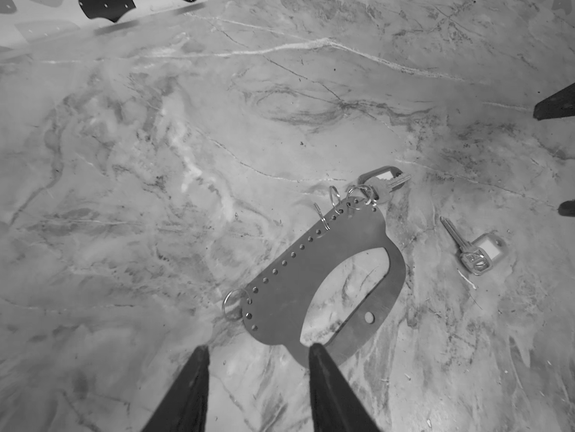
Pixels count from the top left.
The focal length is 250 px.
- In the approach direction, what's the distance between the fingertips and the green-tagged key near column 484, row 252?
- Around 12.4 cm to go.
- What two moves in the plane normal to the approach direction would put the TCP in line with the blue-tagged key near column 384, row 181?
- Move the gripper 12.4 cm to the right and 0.7 cm up.
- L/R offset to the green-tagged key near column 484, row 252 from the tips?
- About 20.5 cm to the right, I think.
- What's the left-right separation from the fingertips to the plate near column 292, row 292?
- For the plate near column 292, row 292: 2.8 cm to the right.
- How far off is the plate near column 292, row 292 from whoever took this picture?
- Roughly 19.5 cm.
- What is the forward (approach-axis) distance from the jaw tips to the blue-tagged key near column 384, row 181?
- Around 16.7 cm to go.
